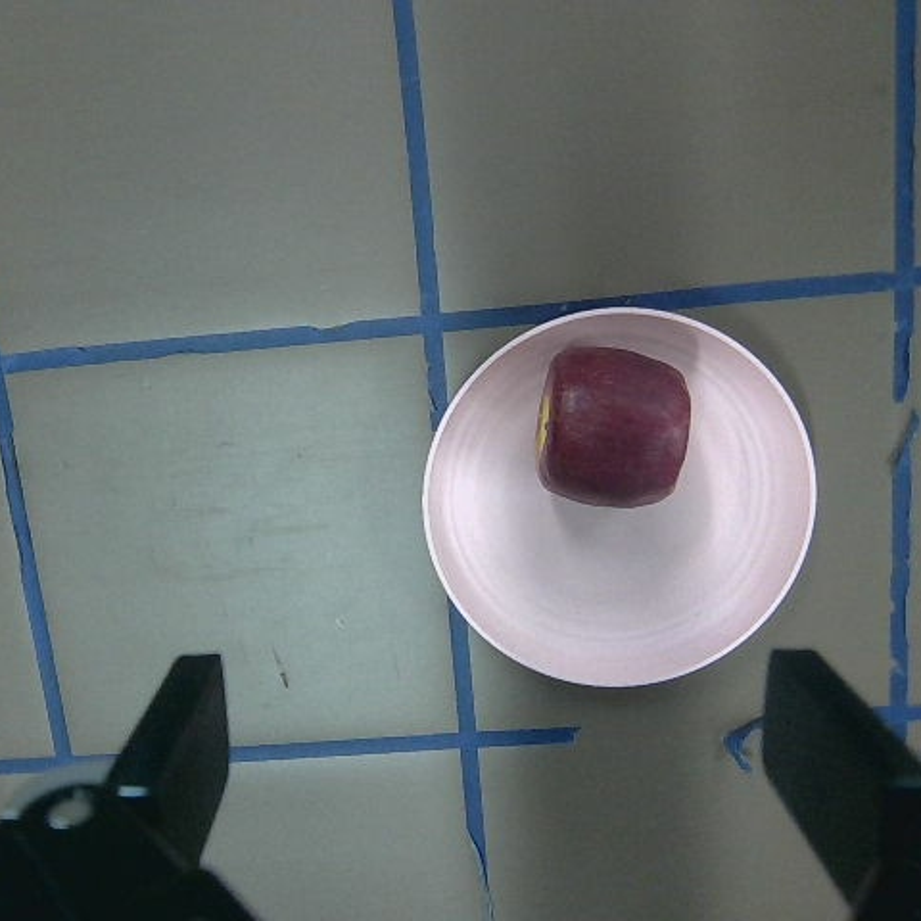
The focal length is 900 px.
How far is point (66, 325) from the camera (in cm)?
47.9
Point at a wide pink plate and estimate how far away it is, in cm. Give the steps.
Location: (593, 595)
Edges: (423, 497), (814, 497)
Size in the image = 814 − 423 = 391 px
True size ≈ 19.6 cm
Distance from the camera = focal length × true size / size in the image = 900 × 19.6 / 391 = 45.1 cm
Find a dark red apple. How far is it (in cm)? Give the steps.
Location: (614, 403)
Edges: (602, 504), (624, 350)
Size in the image = √((624 − 602)² + (504 − 350)²) = 156 px
True size ≈ 7.1 cm
Distance from the camera = focal length × true size / size in the image = 900 × 7.1 / 156 = 41.0 cm
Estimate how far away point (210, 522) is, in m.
0.50
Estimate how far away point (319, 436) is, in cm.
48.3
